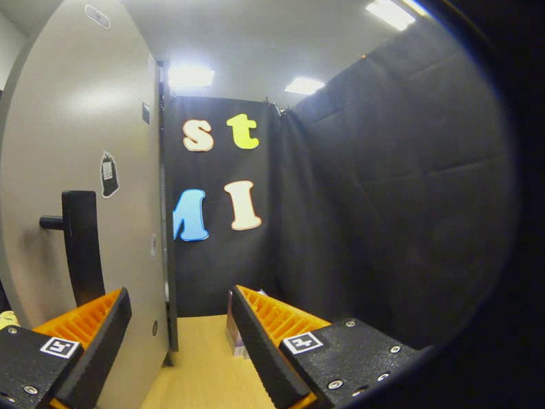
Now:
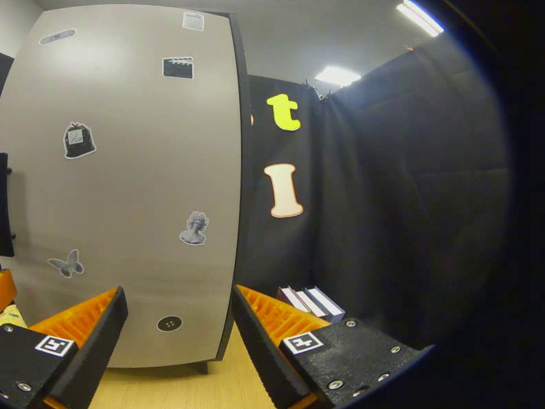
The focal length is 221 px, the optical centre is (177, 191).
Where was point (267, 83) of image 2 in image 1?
[228, 104]
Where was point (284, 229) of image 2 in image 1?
[244, 240]
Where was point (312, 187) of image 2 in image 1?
[270, 200]
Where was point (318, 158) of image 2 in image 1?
[276, 172]
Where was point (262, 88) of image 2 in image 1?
[223, 109]
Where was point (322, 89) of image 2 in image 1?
[282, 105]
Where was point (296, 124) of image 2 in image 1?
[254, 142]
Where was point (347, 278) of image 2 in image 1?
[309, 282]
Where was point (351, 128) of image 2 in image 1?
[306, 142]
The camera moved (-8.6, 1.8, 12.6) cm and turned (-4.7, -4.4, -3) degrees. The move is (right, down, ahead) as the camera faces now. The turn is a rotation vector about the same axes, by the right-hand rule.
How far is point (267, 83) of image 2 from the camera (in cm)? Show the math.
Same point in image 1: (228, 104)
Lens distortion: too large to triangulate
Estimated depth: about 117.2 cm
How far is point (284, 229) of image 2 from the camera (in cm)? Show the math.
Same point in image 1: (244, 240)
Lens distortion: too large to triangulate
Estimated depth: about 89.8 cm
